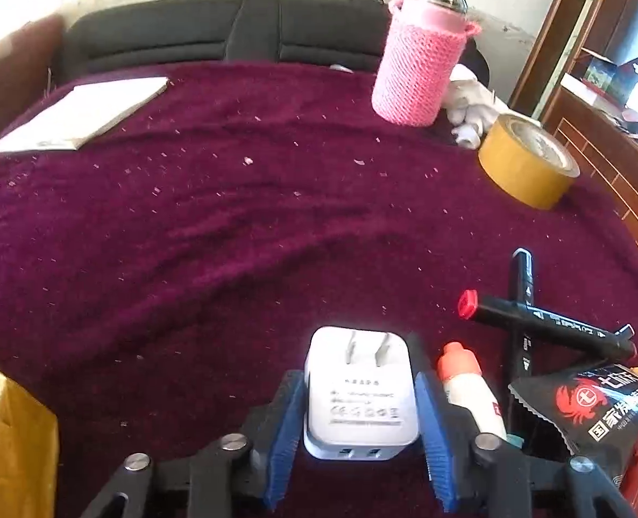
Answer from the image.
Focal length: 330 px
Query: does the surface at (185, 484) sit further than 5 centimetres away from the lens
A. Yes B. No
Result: A. Yes
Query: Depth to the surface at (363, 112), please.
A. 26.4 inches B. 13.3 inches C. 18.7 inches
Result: B. 13.3 inches
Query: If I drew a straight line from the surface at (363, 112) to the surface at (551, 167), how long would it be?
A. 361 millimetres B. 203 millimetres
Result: B. 203 millimetres
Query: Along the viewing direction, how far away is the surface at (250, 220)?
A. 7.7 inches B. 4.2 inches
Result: A. 7.7 inches
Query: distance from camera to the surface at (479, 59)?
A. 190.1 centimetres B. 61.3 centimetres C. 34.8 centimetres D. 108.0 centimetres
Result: D. 108.0 centimetres
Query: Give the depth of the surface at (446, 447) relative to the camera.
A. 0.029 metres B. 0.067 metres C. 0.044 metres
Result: B. 0.067 metres
